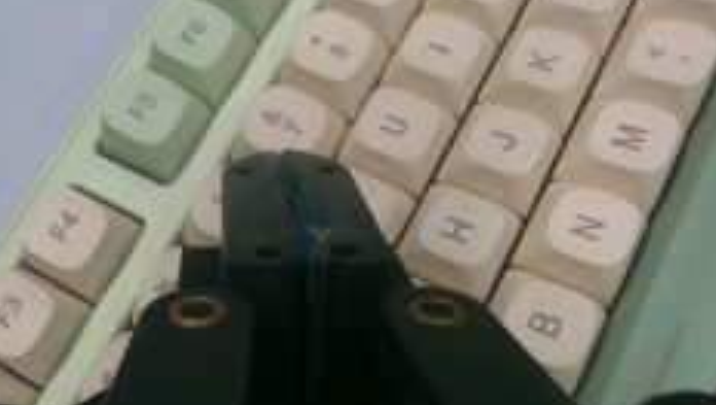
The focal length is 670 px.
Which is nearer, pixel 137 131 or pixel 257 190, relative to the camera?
pixel 257 190

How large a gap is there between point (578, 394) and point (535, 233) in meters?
0.028

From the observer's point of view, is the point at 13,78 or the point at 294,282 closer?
the point at 294,282

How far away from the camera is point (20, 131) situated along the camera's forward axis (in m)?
0.177

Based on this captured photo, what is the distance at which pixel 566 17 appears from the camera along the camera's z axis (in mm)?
140

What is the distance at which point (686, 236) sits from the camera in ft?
0.397

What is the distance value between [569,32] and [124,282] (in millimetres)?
97

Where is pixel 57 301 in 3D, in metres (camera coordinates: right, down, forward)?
(-0.055, 0.018, 0.115)

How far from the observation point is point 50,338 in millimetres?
114

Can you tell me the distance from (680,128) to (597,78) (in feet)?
0.063

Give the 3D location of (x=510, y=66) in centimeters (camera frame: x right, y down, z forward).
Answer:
(2.8, -2.5, 13.5)

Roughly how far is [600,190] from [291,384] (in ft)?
0.225

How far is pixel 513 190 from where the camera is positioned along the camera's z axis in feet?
0.413

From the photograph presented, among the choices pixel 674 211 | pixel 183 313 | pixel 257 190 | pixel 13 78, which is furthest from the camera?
pixel 13 78

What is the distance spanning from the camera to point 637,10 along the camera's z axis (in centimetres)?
14.2

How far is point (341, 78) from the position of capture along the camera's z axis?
133mm

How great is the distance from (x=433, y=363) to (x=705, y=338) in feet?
0.206

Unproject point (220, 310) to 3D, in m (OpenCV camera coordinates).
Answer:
(-0.016, 0.013, 0.078)

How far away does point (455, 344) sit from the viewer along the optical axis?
0.244ft

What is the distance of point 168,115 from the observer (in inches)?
5.09

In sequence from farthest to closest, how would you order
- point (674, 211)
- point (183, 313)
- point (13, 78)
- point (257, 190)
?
point (13, 78)
point (674, 211)
point (257, 190)
point (183, 313)

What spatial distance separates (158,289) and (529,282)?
64 mm

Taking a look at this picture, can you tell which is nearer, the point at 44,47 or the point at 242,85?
the point at 242,85
